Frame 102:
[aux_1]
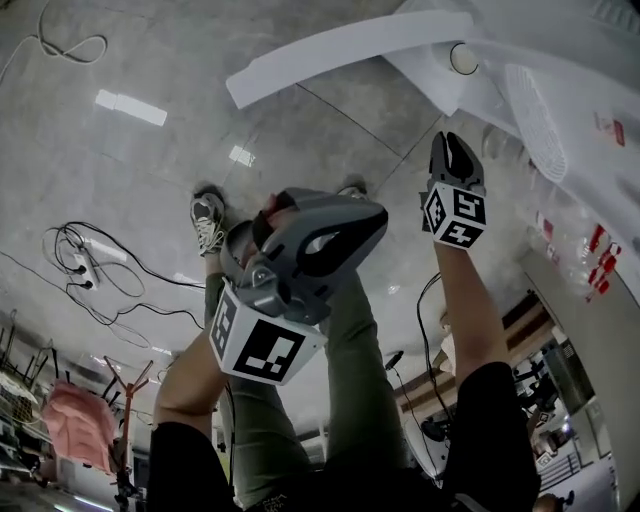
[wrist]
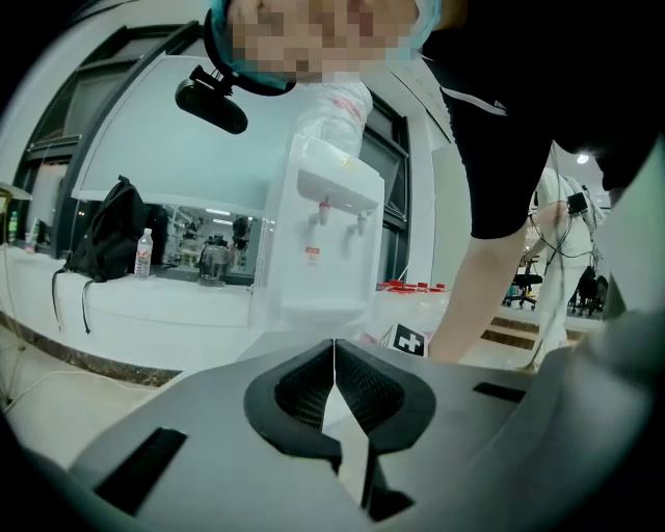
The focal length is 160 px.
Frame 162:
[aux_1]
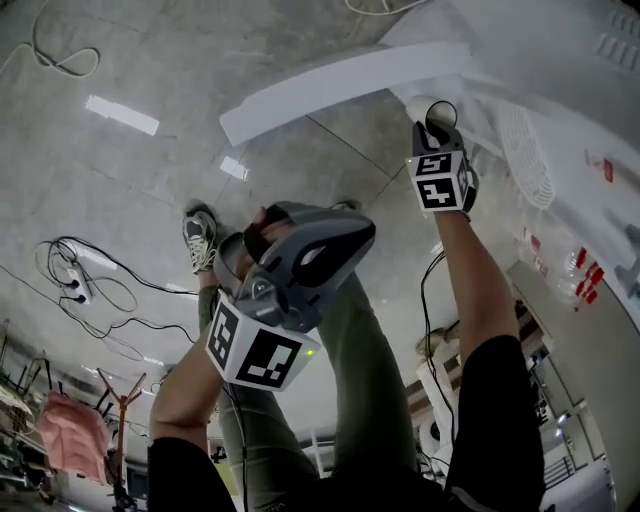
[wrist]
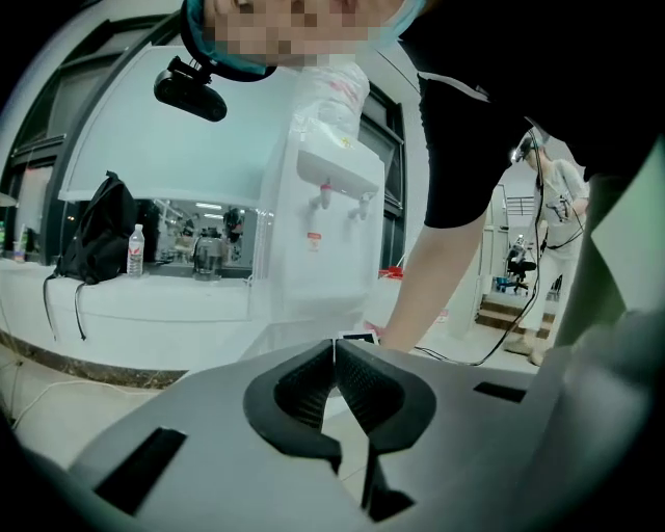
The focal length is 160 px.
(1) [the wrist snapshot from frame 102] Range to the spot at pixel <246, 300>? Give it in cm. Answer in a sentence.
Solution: Relative to the camera, the spot at pixel <246, 300> sits at a depth of 56.7 centimetres.
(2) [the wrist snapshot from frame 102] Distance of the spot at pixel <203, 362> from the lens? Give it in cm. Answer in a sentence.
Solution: From where the picture was taken, the spot at pixel <203, 362> is about 40.3 centimetres away.
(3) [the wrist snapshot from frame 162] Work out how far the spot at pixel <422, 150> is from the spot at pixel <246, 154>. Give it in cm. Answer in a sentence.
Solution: The distance from the spot at pixel <422, 150> to the spot at pixel <246, 154> is 174.9 centimetres.
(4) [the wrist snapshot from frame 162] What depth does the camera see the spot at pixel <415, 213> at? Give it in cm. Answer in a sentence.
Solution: The estimated depth of the spot at pixel <415, 213> from the camera is 147.5 centimetres.
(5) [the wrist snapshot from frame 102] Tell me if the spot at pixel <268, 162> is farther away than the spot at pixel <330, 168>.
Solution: Yes
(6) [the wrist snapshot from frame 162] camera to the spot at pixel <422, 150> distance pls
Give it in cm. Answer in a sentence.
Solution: From the look of it, the spot at pixel <422, 150> is 138.5 centimetres from the camera.
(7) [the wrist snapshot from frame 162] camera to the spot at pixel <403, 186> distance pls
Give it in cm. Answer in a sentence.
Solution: The spot at pixel <403, 186> lies at roughly 157.4 centimetres from the camera.
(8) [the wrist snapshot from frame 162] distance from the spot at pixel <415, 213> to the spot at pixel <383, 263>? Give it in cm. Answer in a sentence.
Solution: distance from the spot at pixel <415, 213> to the spot at pixel <383, 263> is roughly 63.4 centimetres
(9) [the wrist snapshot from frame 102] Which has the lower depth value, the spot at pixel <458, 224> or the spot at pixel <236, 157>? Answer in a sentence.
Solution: Comparing how far the spot at pixel <458, 224> and the spot at pixel <236, 157> are from the camera, the nearer is the spot at pixel <236, 157>.
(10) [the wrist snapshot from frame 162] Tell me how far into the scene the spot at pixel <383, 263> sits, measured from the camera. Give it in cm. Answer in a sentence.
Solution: The spot at pixel <383, 263> lies at roughly 171.7 centimetres from the camera.
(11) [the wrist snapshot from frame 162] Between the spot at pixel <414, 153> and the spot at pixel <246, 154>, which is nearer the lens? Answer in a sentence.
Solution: Weighing the spot at pixel <246, 154> against the spot at pixel <414, 153> for camera distance, the nearer is the spot at pixel <246, 154>.
